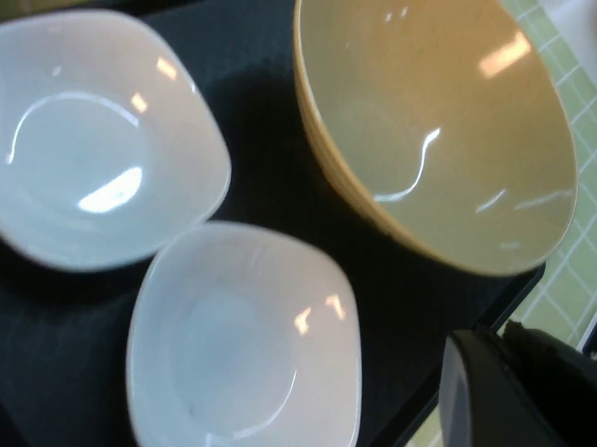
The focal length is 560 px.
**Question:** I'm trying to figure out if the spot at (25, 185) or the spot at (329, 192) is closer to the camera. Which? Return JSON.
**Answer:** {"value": "spot at (25, 185)"}

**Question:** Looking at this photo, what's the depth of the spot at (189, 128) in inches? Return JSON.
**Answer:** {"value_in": 11.9}

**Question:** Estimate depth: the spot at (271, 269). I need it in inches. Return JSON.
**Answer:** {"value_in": 11.8}

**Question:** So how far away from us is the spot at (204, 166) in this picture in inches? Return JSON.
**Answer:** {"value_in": 11.7}

